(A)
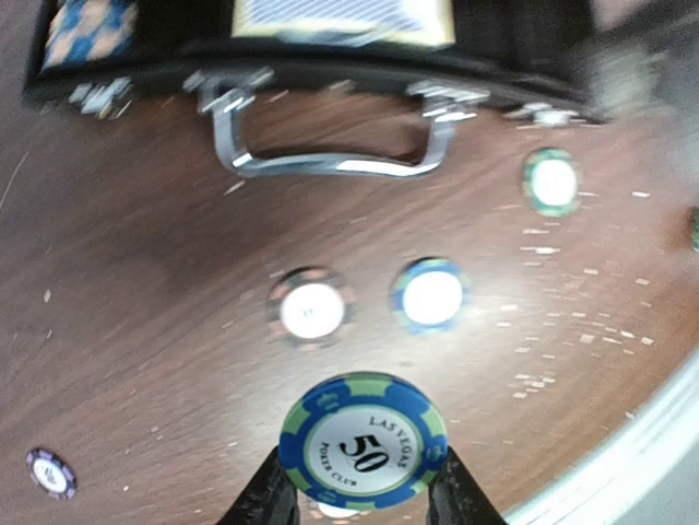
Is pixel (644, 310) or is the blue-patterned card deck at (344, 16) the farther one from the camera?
pixel (644, 310)
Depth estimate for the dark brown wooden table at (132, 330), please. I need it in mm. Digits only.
162
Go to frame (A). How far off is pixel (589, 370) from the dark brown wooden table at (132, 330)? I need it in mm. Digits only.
289
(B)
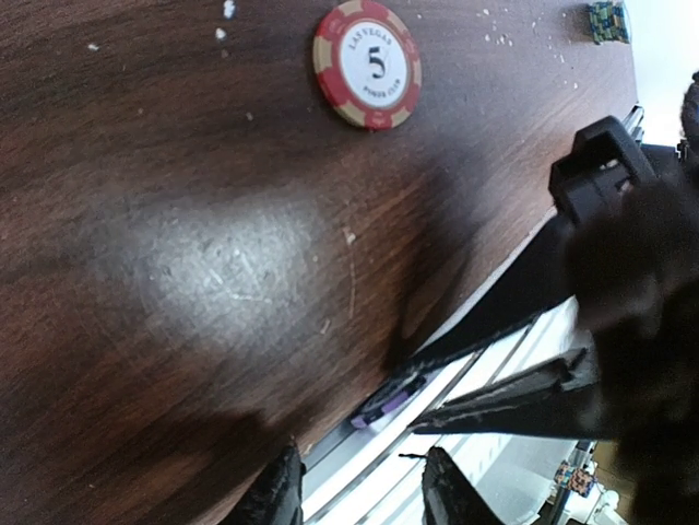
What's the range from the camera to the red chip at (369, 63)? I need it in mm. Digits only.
92
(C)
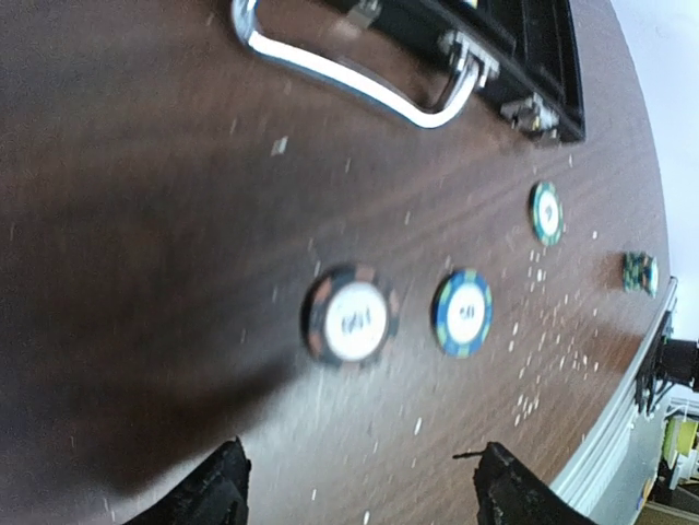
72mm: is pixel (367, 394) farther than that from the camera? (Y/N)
Y
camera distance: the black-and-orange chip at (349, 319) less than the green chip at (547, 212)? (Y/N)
Y
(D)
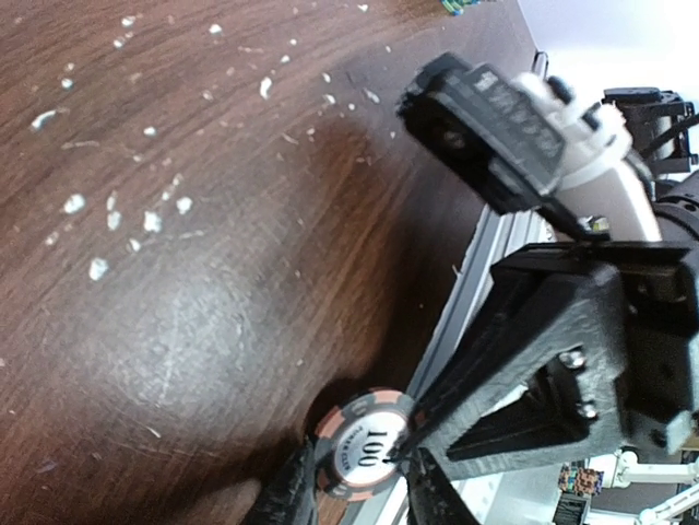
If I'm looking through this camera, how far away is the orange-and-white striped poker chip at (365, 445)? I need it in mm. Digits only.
103
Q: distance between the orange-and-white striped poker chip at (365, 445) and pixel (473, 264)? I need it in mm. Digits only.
111
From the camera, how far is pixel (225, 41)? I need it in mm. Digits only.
77
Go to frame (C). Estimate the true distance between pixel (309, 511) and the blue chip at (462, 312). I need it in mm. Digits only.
111
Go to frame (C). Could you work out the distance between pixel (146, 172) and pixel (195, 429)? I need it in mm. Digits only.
83
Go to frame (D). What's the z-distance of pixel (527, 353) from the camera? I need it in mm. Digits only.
93
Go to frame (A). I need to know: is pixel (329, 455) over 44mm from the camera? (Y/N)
Y
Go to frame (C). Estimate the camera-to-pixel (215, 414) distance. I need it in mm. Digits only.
110
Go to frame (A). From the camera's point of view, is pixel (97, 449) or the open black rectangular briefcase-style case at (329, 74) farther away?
pixel (97, 449)
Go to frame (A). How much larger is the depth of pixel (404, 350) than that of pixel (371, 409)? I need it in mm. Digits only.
111
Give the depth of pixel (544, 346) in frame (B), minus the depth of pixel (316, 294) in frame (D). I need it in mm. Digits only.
135
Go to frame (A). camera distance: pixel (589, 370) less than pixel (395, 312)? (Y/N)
N
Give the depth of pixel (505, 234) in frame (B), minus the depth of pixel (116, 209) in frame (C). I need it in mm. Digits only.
76
